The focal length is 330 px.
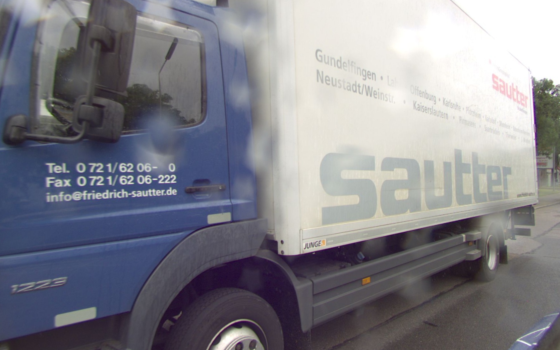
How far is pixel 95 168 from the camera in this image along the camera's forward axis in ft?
4.97

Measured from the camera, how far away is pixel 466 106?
4.43 metres

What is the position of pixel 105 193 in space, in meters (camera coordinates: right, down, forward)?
(-0.81, 0.08, 1.51)

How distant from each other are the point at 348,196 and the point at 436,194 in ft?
5.17

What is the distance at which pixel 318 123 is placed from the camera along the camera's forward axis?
245 centimetres

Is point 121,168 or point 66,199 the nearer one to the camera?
point 66,199

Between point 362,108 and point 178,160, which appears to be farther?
point 362,108

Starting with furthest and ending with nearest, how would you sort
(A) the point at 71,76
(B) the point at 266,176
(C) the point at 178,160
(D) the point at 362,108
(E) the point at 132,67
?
1. (A) the point at 71,76
2. (D) the point at 362,108
3. (B) the point at 266,176
4. (C) the point at 178,160
5. (E) the point at 132,67

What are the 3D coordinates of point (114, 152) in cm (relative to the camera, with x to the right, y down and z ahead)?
(-80, -11, 157)

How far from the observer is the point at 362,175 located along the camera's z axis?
279 centimetres

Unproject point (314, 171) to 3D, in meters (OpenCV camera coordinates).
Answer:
(0.24, -0.03, 2.32)

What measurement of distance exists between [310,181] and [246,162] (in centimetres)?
57

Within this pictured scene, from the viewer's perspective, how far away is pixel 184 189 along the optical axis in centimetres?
171

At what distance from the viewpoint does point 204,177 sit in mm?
1845

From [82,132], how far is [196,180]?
0.59m

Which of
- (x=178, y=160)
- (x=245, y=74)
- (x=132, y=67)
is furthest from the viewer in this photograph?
(x=245, y=74)

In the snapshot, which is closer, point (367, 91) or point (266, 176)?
point (266, 176)

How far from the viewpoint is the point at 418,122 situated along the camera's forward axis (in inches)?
137

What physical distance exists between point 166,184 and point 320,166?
1.16 metres

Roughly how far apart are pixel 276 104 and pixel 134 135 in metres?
1.00

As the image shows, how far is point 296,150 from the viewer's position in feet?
7.41

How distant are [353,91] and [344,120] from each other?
26 cm

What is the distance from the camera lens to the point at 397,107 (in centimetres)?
320
